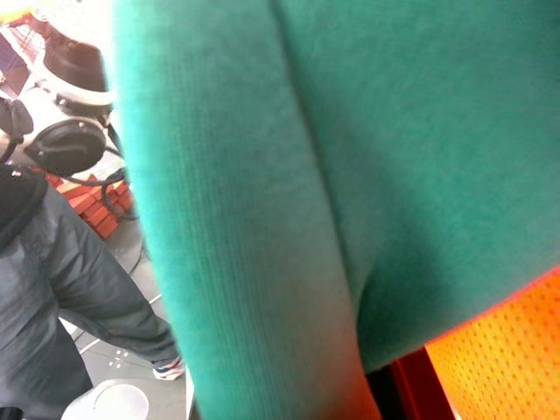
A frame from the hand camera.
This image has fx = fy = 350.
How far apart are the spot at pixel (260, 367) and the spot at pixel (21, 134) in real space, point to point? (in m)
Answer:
They're about 0.319 metres apart.
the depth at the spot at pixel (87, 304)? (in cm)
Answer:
Close to 78.8 centimetres.
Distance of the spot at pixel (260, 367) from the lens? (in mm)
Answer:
Around 52 millimetres.
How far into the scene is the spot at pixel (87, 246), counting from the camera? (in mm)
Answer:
758 millimetres.
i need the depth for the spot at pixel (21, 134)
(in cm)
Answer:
I'd estimate 28.0 centimetres.
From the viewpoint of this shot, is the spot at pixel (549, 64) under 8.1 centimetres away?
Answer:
Yes.
